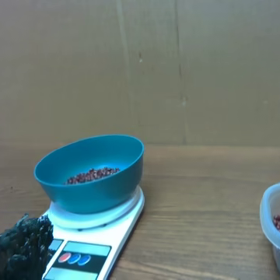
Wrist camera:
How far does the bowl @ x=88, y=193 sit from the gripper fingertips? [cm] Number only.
26.4

